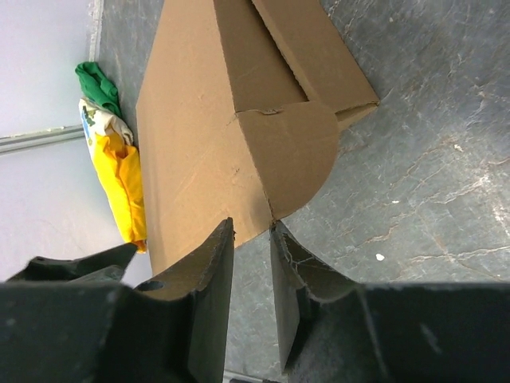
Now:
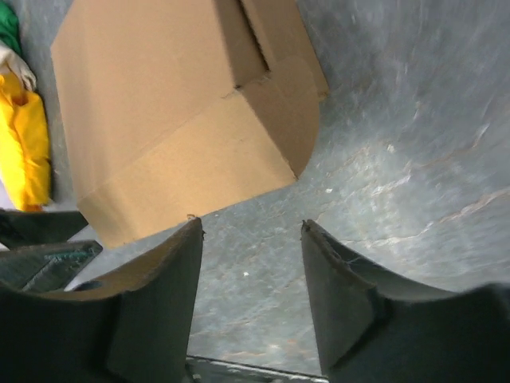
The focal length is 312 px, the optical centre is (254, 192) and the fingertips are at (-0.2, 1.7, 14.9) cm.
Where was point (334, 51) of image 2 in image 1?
[377, 57]
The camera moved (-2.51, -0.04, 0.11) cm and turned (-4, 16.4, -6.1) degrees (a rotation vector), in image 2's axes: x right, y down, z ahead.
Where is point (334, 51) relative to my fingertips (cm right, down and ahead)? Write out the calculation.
In image 1: (377, 57)
Lens distortion: small
Corrected for the turn = (377, 57) rotated by (4, -16.4, 6.1) degrees = (298, 50)
Parallax in x = 298 - 334 = -36 px
Pixels from centre = 298 - 254 = 44 px
Depth = (focal length * move right - pixels from centre * move ahead) / parallax = (312 * (-2.51) - 44 * 0.11) / (-36) = (-783.12 - 4.84) / (-36) = -787.96 / (-36) = 21.9 cm
Right of the camera = (x - centre x) * depth / focal length = (334 - 254) * 21.9 / 312 = 5.6 cm
Down from the camera = (y - centre y) * depth / focal length = (51 - 192) * 21.9 / 312 = -9.9 cm
Offset = (right, down, depth) - fingertips = (5.6, -9.9, 21.9) - (-0.2, 1.7, 14.9) = (5.8, -11.6, 7.0) cm
Would the fingertips close on that exact spot? no
